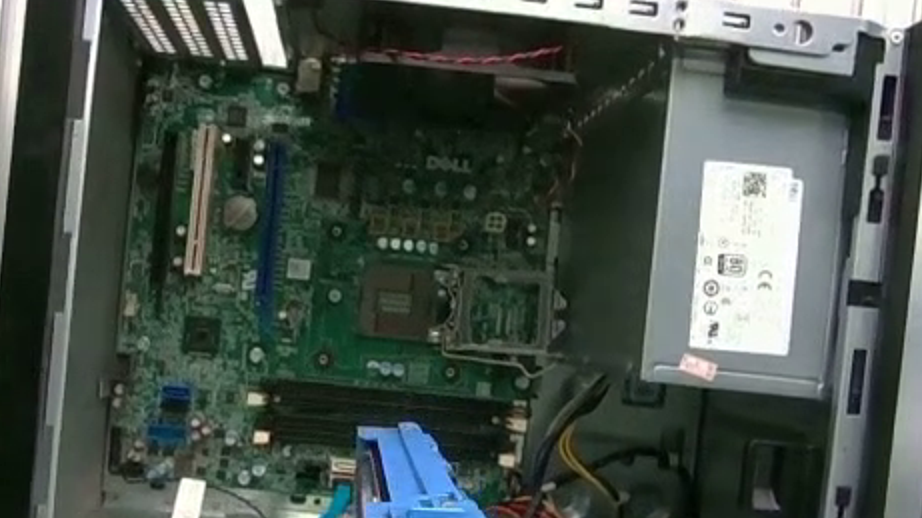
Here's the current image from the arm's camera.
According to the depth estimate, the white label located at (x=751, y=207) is 0.325 meters from the camera.
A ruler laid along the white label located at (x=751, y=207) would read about 0.076 meters.
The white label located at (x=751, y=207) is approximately 0.043 meters in width.
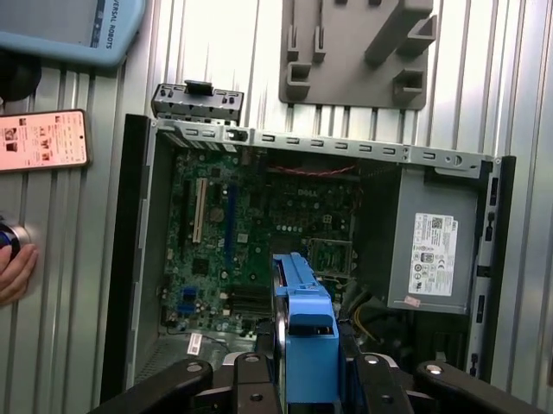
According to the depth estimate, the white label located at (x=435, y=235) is 0.326 meters from the camera.
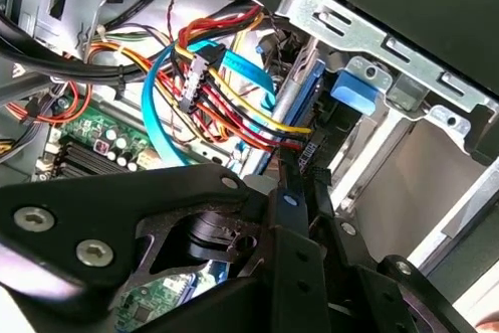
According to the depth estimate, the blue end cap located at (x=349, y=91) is 0.144 meters from the camera.
